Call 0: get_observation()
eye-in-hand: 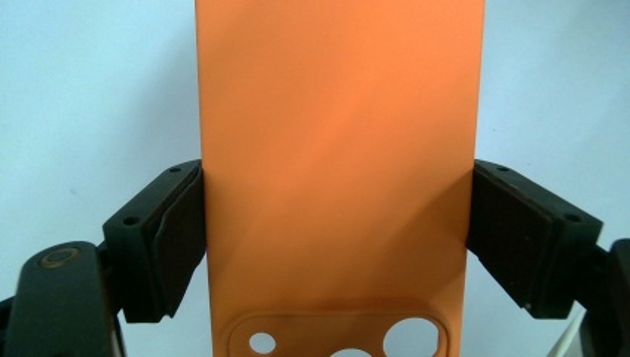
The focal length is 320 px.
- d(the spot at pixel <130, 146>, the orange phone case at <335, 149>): 13.7 cm
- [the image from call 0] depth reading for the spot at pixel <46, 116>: 16.6 cm
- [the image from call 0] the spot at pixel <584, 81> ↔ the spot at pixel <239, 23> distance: 21.5 cm
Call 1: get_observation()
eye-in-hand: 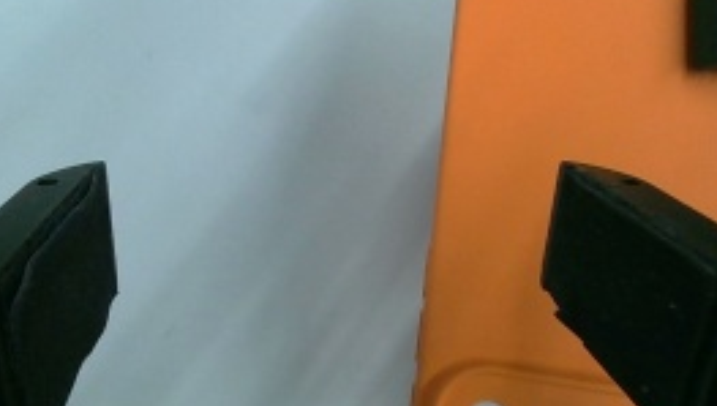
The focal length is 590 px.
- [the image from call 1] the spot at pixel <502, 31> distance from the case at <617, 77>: 2.5 cm
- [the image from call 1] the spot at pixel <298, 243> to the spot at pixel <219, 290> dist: 3.0 cm
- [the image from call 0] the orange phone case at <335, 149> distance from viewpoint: 8.0 cm
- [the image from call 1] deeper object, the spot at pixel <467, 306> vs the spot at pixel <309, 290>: the spot at pixel <309, 290>
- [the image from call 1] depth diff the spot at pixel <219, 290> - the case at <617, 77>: 5.8 cm
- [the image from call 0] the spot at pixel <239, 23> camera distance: 7.5 cm
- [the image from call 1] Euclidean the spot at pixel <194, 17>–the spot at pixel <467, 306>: 13.7 cm
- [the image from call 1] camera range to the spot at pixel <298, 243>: 19.5 cm
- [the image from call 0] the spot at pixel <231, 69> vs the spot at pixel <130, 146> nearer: the spot at pixel <231, 69>
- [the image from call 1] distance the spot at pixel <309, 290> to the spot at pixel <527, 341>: 8.7 cm
